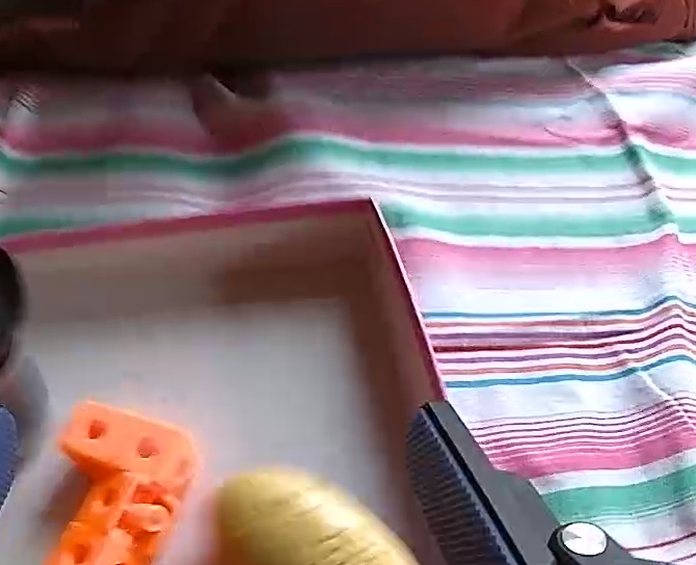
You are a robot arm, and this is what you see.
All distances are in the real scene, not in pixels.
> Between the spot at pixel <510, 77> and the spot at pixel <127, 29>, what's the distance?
230 mm
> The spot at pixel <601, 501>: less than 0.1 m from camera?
no
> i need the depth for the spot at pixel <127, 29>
316 mm
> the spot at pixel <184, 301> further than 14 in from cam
no
